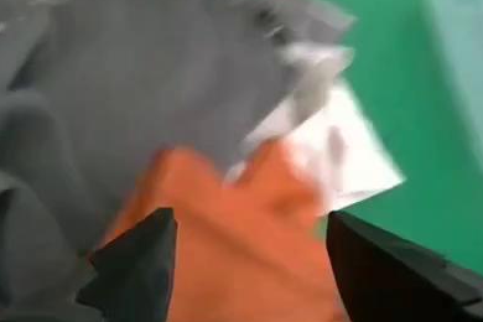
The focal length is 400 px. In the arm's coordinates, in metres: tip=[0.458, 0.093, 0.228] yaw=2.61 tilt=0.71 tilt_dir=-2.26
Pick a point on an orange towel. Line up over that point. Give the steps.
Orange towel: at (227, 240)
Spot straight below the gripper: (224, 251)
Gap right in the image ~ 0.001 m
Gap up in the image ~ 0.004 m
Image right, in the arm's axes = (cos(yaw), sin(yaw)) = (cos(2.61), sin(2.61)) = (-0.862, 0.507)
Image up, in the arm's axes = (-sin(yaw), cos(yaw)) = (-0.507, -0.862)
Move = gap right * image right + gap up * image up = 0.001 * (-0.862, 0.507) + 0.004 * (-0.507, -0.862) = (-0.003, -0.003) m
New position = tip + move = (0.458, 0.093) + (-0.003, -0.003) = (0.455, 0.090) m
Length of the move = sqrt((-0.003)**2 + (-0.003)**2) = 0.004 m
Lined up before moving (within 0.02 m)? 0.004 < 0.02, so yes
